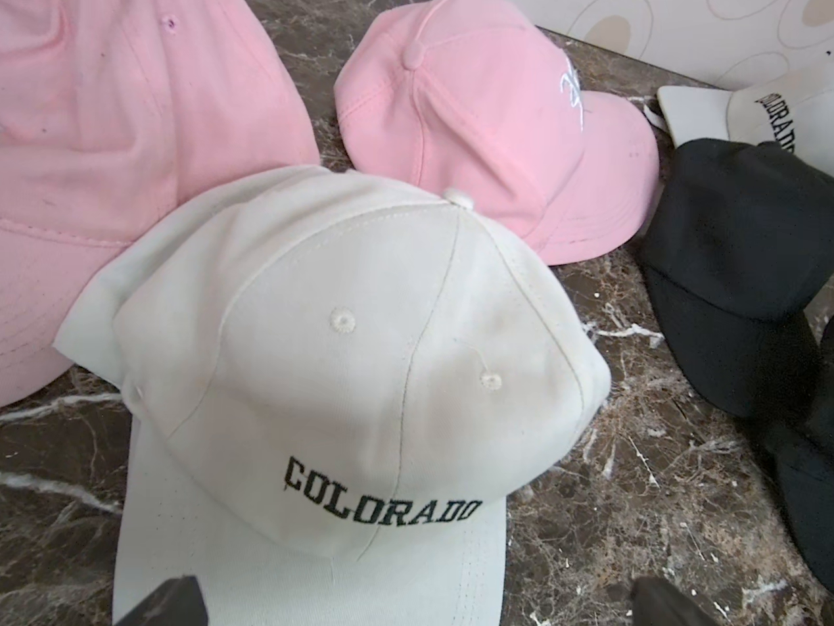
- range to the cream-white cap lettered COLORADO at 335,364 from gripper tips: 0.079 m.
